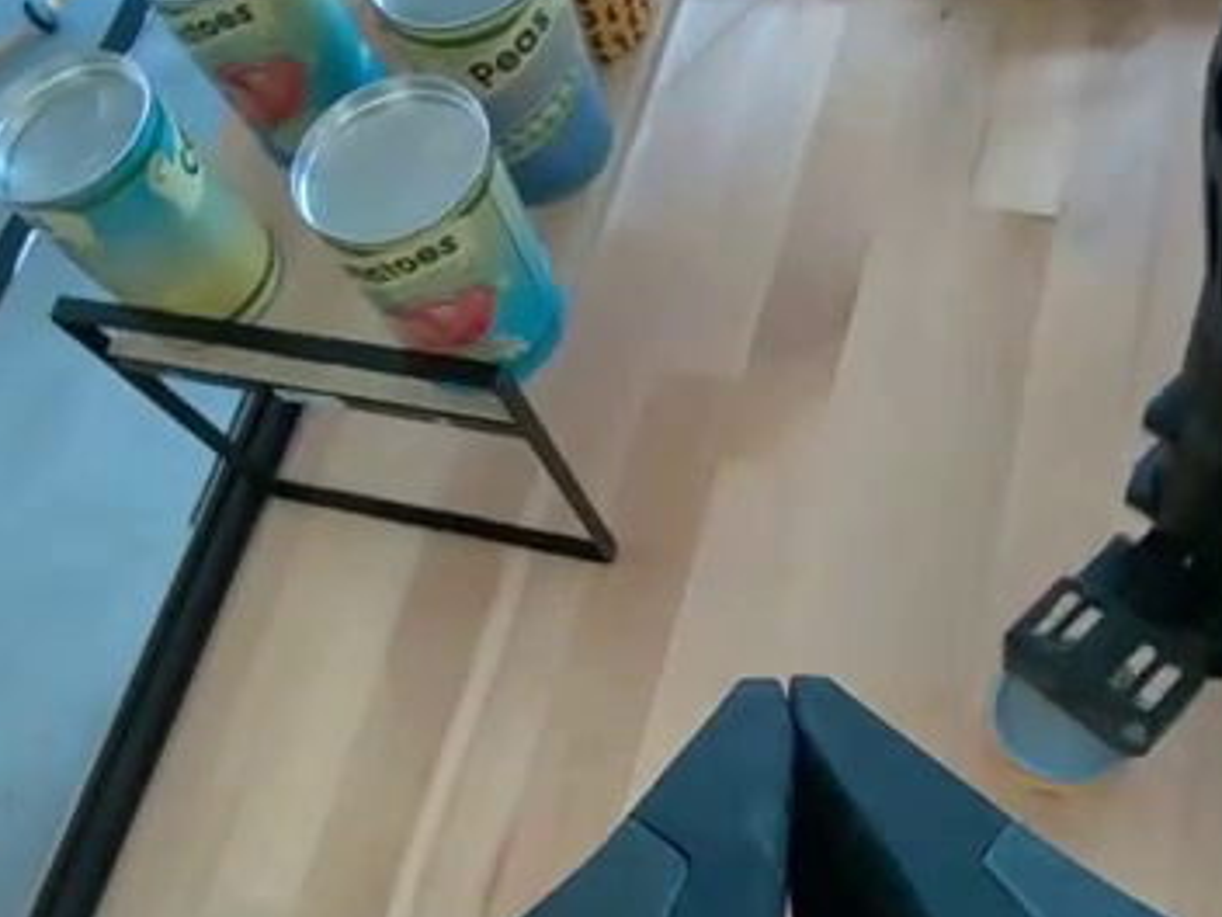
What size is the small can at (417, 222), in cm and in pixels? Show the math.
True span: about 9.6 cm
Endpoints: (361, 92), (476, 357)
Apparent span = sqrt((476 - 361)^2 + (357 - 92)^2) = 289 px
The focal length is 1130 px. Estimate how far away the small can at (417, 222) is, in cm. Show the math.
Depth = focal length * true span / apparent span = 1130 * 9.6 / 289 = 37.5 cm
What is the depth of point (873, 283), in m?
0.597
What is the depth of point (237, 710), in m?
0.571
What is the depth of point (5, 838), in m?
1.490
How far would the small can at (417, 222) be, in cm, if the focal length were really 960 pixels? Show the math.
Depth = focal length * true span / apparent span = 960 * 9.6 / 289 = 31.9 cm
